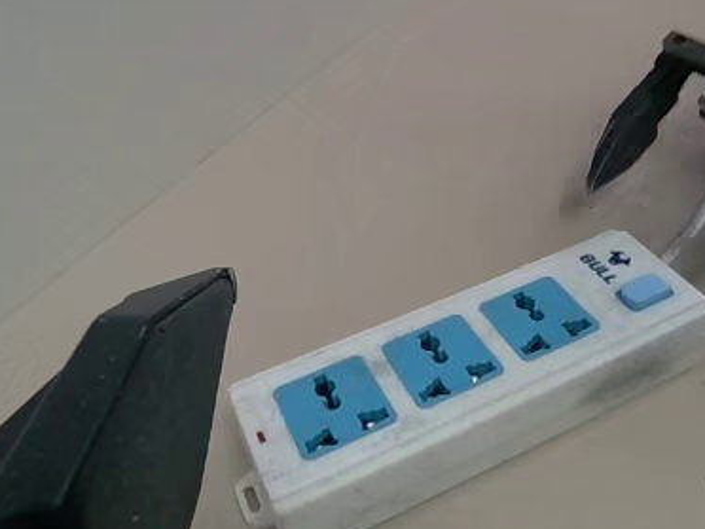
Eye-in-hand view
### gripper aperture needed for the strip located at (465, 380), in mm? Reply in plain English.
Somewhere near 62 mm.

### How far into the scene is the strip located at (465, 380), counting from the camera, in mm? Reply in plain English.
Estimated at 257 mm.

